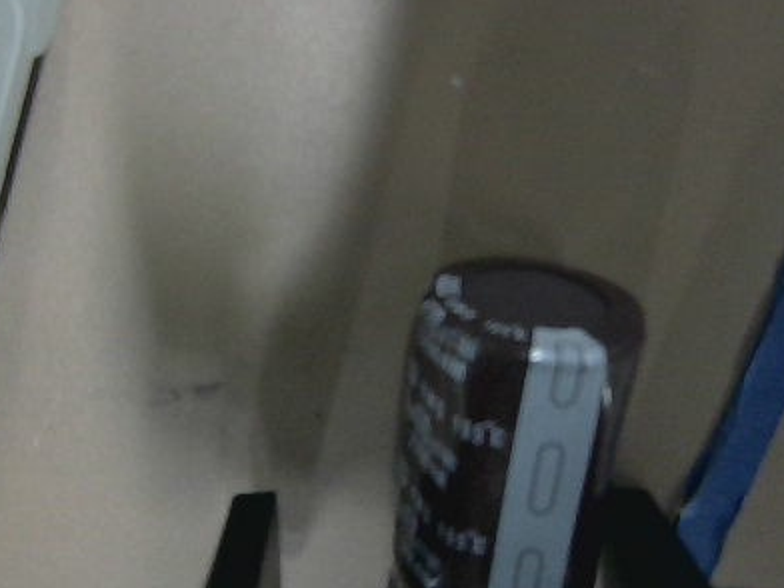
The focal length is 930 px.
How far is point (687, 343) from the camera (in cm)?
14.0
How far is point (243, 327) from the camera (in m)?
0.148
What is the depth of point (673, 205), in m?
0.133
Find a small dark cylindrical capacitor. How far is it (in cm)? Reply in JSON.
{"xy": [523, 347], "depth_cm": 11.3}
